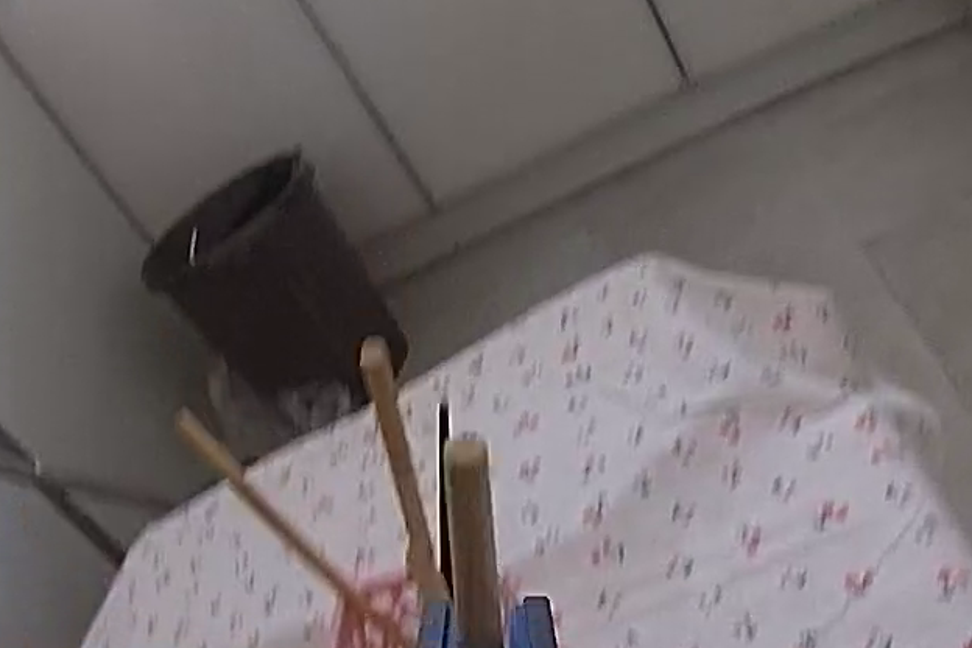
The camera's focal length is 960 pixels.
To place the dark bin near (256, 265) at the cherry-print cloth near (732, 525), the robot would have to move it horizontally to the right in the image.
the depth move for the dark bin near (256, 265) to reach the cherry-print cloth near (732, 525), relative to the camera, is closer
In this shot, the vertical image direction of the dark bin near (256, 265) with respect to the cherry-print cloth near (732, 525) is up.
